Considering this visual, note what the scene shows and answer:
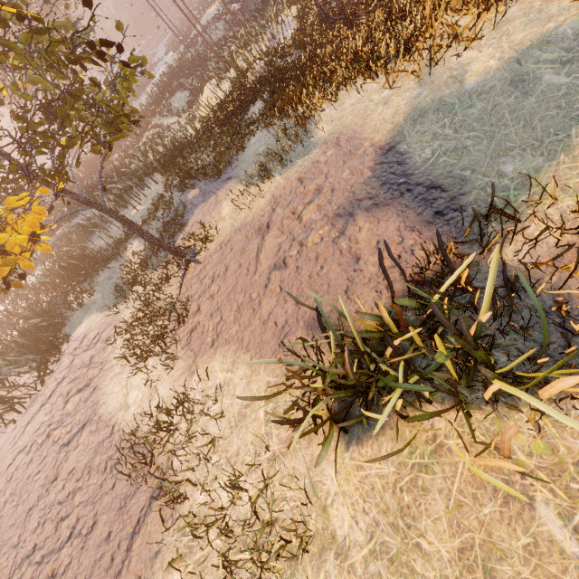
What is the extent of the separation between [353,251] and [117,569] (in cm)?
573

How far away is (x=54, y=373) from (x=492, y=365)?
10115 mm

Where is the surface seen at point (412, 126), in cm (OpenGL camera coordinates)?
(211, 281, -498)

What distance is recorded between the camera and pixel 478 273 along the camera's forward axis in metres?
3.31

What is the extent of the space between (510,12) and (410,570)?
7.78m

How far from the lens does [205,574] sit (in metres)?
3.53

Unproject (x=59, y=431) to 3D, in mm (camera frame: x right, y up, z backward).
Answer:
(-5176, -3183, -6508)

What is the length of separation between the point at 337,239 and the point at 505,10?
472 cm

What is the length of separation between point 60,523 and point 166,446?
227cm

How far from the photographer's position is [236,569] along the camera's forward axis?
3.38 meters

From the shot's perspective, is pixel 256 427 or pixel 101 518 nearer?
pixel 256 427

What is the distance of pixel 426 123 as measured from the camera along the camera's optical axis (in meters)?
4.80

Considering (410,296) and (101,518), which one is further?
(101,518)

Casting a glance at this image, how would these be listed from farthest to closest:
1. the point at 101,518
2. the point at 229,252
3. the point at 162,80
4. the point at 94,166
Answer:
the point at 162,80
the point at 94,166
the point at 229,252
the point at 101,518

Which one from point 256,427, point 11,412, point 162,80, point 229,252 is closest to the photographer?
point 256,427

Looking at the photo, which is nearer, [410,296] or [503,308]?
[503,308]

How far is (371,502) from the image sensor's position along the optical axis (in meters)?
2.96

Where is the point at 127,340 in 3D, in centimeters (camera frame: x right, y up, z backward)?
(-411, -129, -733)

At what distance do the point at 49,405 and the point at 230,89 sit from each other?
1618 cm

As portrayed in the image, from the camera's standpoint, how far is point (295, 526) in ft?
10.8

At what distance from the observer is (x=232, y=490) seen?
3.76 metres

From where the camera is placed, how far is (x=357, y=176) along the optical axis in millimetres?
5266

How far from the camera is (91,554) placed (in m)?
4.40
